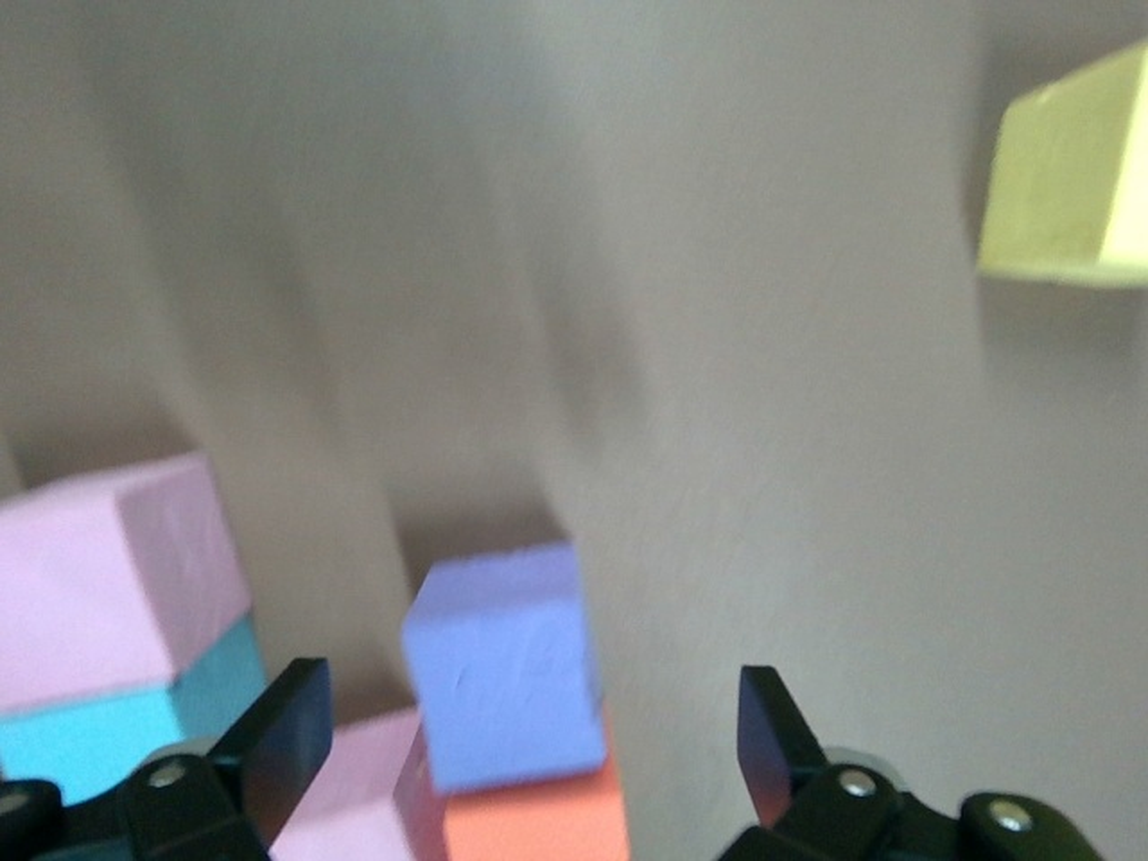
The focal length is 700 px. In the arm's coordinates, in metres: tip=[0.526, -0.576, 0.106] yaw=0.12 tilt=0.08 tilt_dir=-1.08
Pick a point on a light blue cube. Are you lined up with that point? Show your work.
Light blue cube: pixel (85, 745)
Going straight down, the gripper lands at: (542, 606)
Gap right in the image ≈ -0.147 m
Gap up in the image ≈ -0.041 m
Image right, in the arm's axes = (cos(yaw), sin(yaw)) = (cos(0.12), sin(0.12)) = (0.993, 0.120)
Image up, in the arm's axes = (-sin(yaw), cos(yaw)) = (-0.120, 0.993)
Move = gap right × image right + gap up × image up = -0.147 × (0.993, 0.120) + (-0.041) × (-0.120, 0.993) = (-0.141, -0.058) m
Target = tip + move = (0.526, -0.576) + (-0.141, -0.058) = (0.385, -0.634) m
Distance to move = √((-0.141)² + (-0.058)²) = 0.152 m
Lined up (within 0.02 m)? 0.152 ≥ 0.02, so no
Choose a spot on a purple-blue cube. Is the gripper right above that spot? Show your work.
Purple-blue cube: pixel (495, 632)
Going straight down, the gripper lands at: (542, 606)
Gap right in the image ≈ -0.015 m
Gap up in the image ≈ -0.006 m
Image right, in the arm's axes = (cos(yaw), sin(yaw)) = (cos(0.12), sin(0.12)) = (0.993, 0.120)
Image up, in the arm's axes = (-sin(yaw), cos(yaw)) = (-0.120, 0.993)
Move = gap right × image right + gap up × image up = -0.015 × (0.993, 0.120) + (-0.006) × (-0.120, 0.993) = (-0.014, -0.008) m
Target = tip + move = (0.526, -0.576) + (-0.014, -0.008) = (0.512, -0.584) m
Distance to move = √((-0.014)² + (-0.008)²) = 0.016 m
Lined up (within 0.02 m)? 0.016 < 0.02, so yes
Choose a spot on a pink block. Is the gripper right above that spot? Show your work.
Pink block: pixel (126, 583)
Going straight down, the gripper lands at: (542, 606)
Gap right in the image ≈ -0.128 m
Gap up in the image ≈ 0.012 m
Image right, in the arm's axes = (cos(yaw), sin(yaw)) = (cos(0.12), sin(0.12)) = (0.993, 0.120)
Image up, in the arm's axes = (-sin(yaw), cos(yaw)) = (-0.120, 0.993)
Move = gap right × image right + gap up × image up = -0.128 × (0.993, 0.120) + 0.012 × (-0.120, 0.993) = (-0.129, -0.003) m
Target = tip + move = (0.526, -0.576) + (-0.129, -0.003) = (0.397, -0.579) m
Distance to move = √((-0.129)² + (-0.003)²) = 0.129 m
Lined up (within 0.02 m)? 0.129 ≥ 0.02, so no
